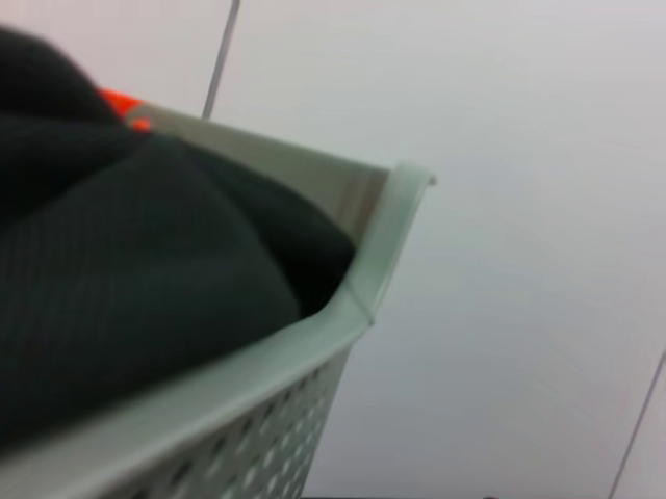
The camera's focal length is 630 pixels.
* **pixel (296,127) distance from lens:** 35.5 centimeters
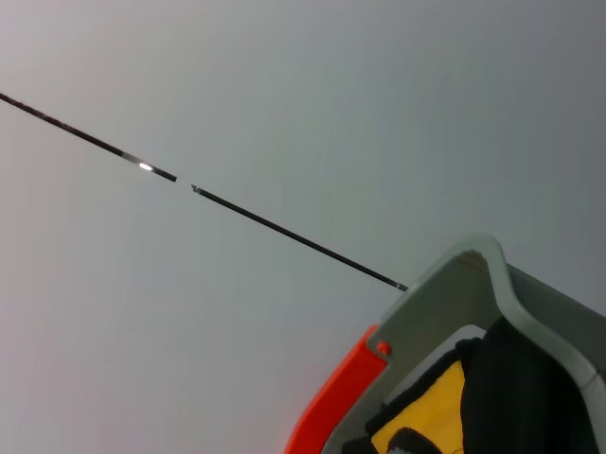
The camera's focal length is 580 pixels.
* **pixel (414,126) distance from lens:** 43.6 centimeters
